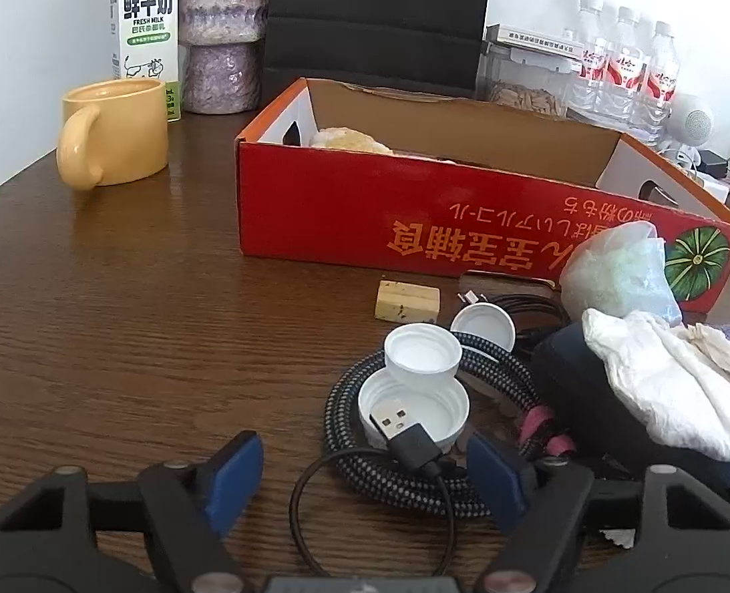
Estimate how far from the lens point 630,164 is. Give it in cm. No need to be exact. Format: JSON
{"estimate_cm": 42}
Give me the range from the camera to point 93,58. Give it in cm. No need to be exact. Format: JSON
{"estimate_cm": 62}
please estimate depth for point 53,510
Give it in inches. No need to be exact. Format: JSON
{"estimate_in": 3}
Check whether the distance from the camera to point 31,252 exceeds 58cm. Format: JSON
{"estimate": false}
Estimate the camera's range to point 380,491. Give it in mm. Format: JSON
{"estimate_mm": 154}
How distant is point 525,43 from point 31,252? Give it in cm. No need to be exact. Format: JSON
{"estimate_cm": 49}
